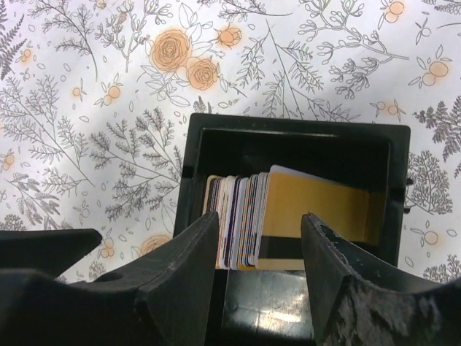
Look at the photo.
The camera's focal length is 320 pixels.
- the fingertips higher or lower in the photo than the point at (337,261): higher
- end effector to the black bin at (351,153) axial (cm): 4.3
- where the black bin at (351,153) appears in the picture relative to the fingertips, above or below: above
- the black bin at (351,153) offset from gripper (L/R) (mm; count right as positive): 52
